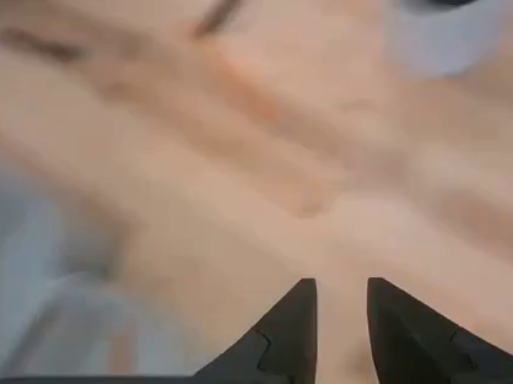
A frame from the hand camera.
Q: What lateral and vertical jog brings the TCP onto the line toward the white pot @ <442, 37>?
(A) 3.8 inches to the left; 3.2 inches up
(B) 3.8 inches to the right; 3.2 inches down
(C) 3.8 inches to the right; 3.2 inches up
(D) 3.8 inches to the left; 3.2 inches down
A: C
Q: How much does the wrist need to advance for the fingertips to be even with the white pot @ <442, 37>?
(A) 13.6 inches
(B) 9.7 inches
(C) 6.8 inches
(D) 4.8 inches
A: B
